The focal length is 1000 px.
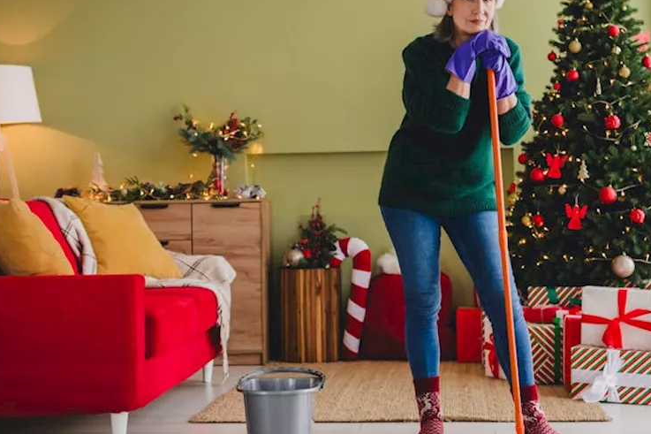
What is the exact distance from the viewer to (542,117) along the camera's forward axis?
4.47m

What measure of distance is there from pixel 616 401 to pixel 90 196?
3.00m

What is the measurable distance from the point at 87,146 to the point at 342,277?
166cm

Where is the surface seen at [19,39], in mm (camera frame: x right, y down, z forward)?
(-1791, -1042, 5849)

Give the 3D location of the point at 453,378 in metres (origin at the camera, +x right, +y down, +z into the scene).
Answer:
(0.57, 0.72, 4.45)

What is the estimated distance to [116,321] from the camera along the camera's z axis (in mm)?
3076

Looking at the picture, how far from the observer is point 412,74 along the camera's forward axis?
2950mm

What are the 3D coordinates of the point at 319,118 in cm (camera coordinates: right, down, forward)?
(-3, -56, 564)

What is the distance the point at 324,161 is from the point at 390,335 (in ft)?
3.55

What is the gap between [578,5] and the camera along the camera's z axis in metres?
4.44

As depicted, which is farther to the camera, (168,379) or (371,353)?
(371,353)

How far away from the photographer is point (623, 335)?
389 centimetres

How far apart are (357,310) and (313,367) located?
40cm

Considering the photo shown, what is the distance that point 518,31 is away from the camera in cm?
554

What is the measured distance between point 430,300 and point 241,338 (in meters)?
2.32

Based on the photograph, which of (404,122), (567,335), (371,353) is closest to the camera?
(404,122)

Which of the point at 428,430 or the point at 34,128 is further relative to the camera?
the point at 34,128

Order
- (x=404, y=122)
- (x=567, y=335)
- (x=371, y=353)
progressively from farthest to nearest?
(x=371, y=353) > (x=567, y=335) > (x=404, y=122)

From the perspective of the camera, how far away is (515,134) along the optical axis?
2952 millimetres

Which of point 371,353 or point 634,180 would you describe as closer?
point 634,180

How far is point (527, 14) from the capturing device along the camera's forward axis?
5.52 m

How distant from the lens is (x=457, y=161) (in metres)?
2.95

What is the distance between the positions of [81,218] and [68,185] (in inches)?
63.9
